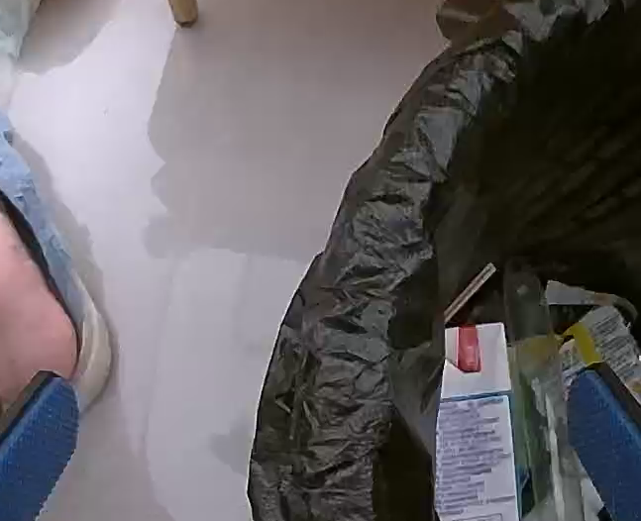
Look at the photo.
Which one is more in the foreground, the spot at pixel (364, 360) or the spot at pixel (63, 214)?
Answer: The spot at pixel (364, 360)
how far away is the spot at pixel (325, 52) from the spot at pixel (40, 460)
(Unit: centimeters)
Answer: 38.9 centimeters
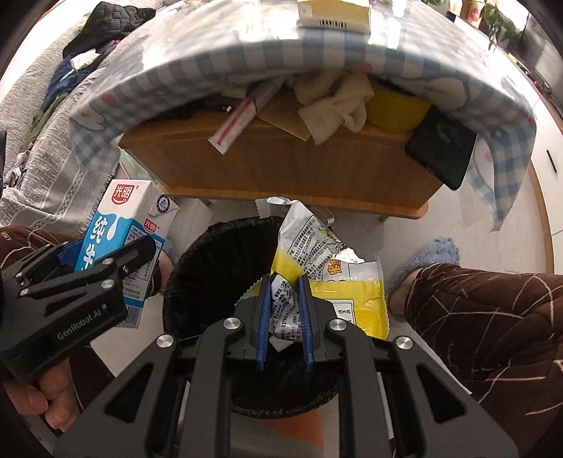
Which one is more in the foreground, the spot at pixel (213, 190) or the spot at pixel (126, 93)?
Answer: The spot at pixel (126, 93)
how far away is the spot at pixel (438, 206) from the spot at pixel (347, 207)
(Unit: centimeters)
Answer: 38.0 centimeters
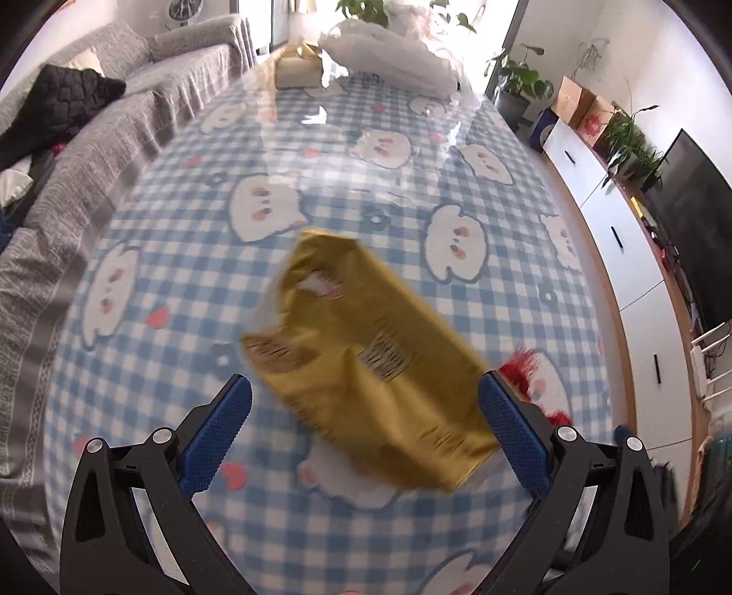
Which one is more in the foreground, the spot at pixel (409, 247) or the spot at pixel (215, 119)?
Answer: The spot at pixel (409, 247)
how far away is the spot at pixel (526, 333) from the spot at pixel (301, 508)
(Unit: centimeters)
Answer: 23.9 centimeters
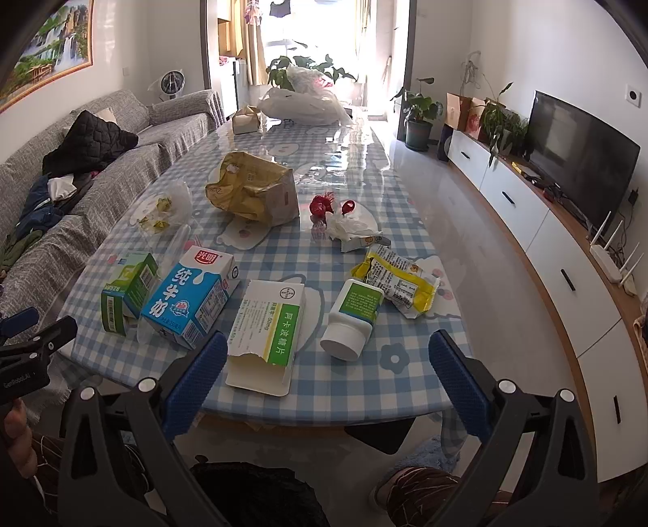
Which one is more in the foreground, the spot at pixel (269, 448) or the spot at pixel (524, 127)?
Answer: The spot at pixel (269, 448)
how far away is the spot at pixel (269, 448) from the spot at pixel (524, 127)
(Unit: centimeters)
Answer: 191.7 centimeters
